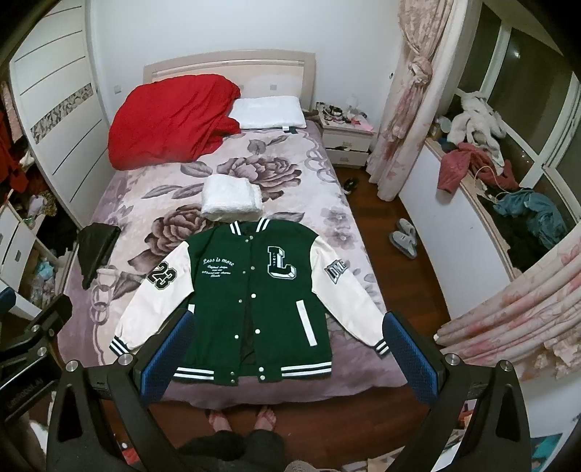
1. Which of these is closer to the viewer: the point at <427, 395> or the point at <173, 305>?
The point at <427, 395> is nearer the lens.
2. How much distance lies between the point at <173, 305> and the point at <427, 395>, point to point? Roughly is fine.
It comes to 0.48 m.
